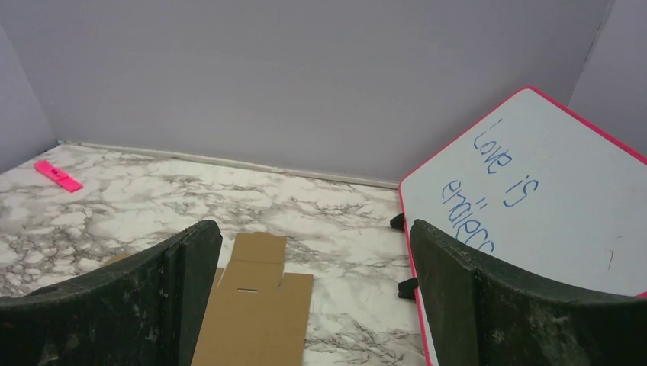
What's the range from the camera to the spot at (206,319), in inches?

17.5

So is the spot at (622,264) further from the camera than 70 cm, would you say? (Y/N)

N

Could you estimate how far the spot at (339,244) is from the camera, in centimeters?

57.7

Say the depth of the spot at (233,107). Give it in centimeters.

73.1

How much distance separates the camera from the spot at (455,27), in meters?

0.563

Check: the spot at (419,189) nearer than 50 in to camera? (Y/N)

Y

